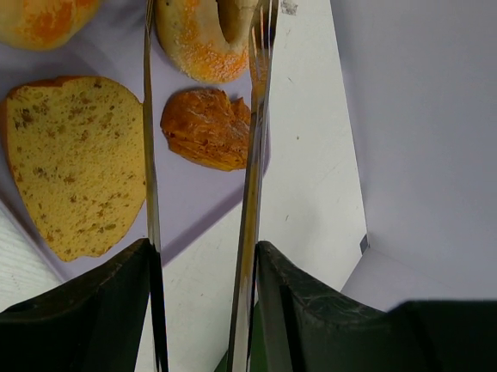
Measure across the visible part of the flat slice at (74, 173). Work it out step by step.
Physical size ≈ 7.3 cm
Endpoints: (16, 186), (144, 159)
Apparent size = √((144 - 16)² + (186 - 159)²) = 131 px
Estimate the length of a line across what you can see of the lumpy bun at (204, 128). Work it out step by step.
Physical size ≈ 5.9 cm
Endpoints: (200, 165), (210, 88)
Apparent size = √((210 - 200)² + (165 - 88)²) = 78 px
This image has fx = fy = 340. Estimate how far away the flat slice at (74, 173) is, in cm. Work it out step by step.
Distance = focal length · physical size / apparent size = 340 · 7.3 / 131 = 18.9 cm
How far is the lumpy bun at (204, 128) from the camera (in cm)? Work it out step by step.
Distance = focal length · physical size / apparent size = 340 · 5.9 / 78 = 25.7 cm
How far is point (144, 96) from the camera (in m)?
0.220
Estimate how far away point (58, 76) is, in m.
0.176
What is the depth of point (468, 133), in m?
0.383
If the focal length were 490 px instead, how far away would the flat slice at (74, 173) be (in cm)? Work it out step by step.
Distance = focal length · physical size / apparent size = 490 · 7.3 / 131 = 27.3 cm
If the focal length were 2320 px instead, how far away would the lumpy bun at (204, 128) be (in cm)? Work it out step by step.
Distance = focal length · physical size / apparent size = 2320 · 5.9 / 78 = 175.5 cm
